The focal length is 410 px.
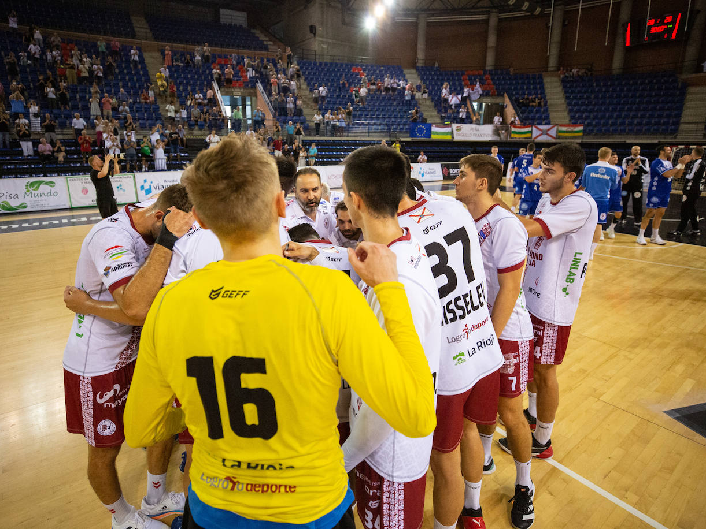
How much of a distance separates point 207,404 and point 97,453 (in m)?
1.72

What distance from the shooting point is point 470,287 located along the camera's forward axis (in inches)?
85.9

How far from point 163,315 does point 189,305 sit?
0.11 m

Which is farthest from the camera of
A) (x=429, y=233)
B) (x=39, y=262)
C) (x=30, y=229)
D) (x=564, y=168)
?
(x=30, y=229)

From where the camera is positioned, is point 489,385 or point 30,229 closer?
point 489,385

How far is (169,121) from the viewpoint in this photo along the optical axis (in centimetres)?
1926

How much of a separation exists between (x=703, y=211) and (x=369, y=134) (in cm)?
1578

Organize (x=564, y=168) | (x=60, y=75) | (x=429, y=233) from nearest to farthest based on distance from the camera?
(x=429, y=233) < (x=564, y=168) < (x=60, y=75)

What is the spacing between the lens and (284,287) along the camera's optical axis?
3.61 feet

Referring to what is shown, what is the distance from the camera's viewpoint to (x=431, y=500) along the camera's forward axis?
296cm

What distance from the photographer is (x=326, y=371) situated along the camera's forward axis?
1.14m

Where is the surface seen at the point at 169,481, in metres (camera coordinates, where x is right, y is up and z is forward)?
(-1.39, -1.64, 3.07)

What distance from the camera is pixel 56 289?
6.65m

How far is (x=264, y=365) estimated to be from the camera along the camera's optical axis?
1.10 m

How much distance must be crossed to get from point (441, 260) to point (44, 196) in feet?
51.1

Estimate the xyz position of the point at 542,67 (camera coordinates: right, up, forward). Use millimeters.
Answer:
(13172, 13755, 29471)

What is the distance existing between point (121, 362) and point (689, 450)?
14.1 feet

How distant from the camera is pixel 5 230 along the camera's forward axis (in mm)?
10693

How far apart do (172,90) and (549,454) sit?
22480 millimetres

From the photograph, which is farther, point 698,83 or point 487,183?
point 698,83

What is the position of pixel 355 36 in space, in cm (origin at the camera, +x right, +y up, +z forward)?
(18, 1707, 3101)

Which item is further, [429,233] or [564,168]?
[564,168]

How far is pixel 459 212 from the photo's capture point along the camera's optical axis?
7.13 ft
